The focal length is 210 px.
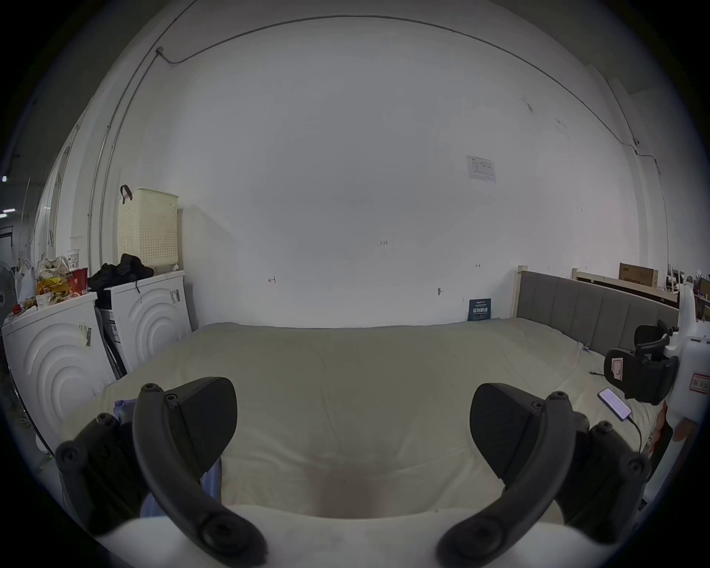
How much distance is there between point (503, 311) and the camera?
47.90 inches

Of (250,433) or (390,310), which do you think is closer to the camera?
(250,433)

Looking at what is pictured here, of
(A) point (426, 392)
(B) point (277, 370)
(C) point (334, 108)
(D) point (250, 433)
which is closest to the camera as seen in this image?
(D) point (250, 433)

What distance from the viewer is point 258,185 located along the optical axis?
107.2 cm

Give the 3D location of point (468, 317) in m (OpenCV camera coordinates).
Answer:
(0.728, 0.212, 1.217)

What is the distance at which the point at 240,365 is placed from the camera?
68.7 cm

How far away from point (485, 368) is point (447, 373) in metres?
0.159

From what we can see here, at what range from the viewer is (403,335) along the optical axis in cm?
101.3

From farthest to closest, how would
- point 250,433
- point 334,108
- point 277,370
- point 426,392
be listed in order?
1. point 334,108
2. point 277,370
3. point 426,392
4. point 250,433

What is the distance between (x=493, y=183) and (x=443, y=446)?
4.758 feet

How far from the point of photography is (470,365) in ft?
2.191

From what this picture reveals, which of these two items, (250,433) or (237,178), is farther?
(237,178)

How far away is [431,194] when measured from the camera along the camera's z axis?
1099 mm

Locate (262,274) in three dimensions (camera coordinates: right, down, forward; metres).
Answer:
(-0.548, -0.059, 1.156)

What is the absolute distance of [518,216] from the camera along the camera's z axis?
111.8cm

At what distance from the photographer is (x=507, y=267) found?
1.170 meters

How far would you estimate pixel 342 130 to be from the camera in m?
1.025

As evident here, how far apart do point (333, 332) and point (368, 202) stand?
0.732 m

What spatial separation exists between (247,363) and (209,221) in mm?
962

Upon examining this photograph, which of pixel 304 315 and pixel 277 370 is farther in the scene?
pixel 304 315

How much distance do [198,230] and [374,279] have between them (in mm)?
1187

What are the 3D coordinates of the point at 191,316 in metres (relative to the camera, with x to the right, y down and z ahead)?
(-1.166, 0.224, 1.188)

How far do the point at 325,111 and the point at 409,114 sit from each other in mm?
521
